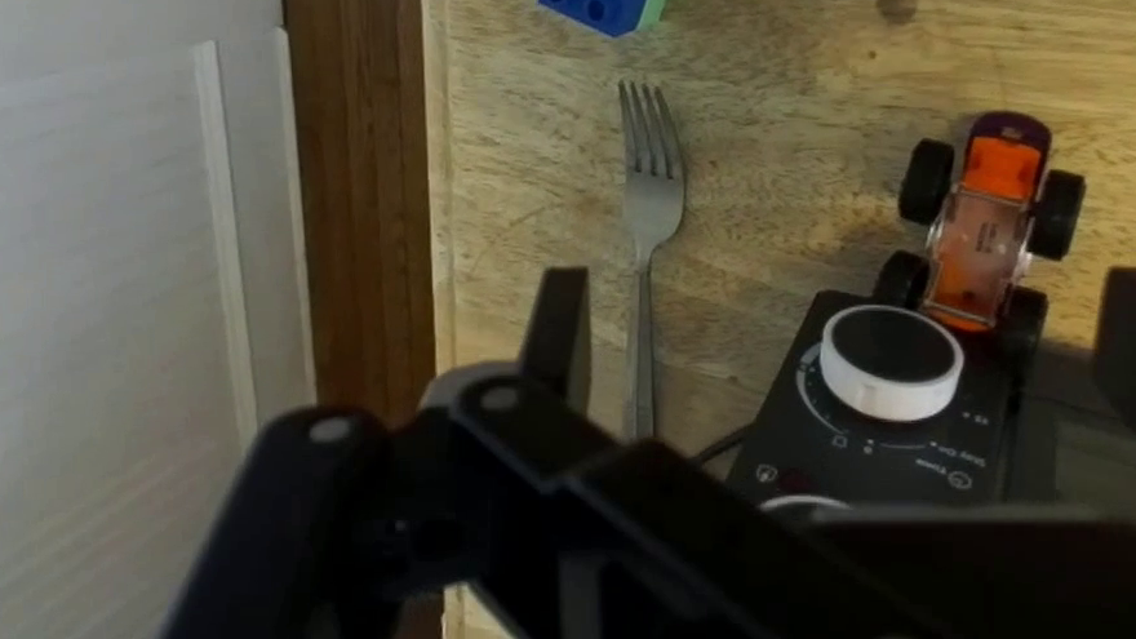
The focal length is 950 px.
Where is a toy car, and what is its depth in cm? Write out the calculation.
Position in the image: (999, 213)
Edge pixels: (900, 193), (1068, 249)
Span in pixels = sqrt((1068 - 900)**2 + (249 - 193)**2) = 177 px
True span ~ 5.2 cm
Distance = focal length * true span / span in pixels = 950 * 5.2 / 177 = 27.9 cm
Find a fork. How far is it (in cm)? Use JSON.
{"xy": [655, 168], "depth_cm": 38.0}
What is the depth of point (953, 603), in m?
0.083
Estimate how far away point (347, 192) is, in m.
1.711
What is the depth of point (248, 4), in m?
1.561
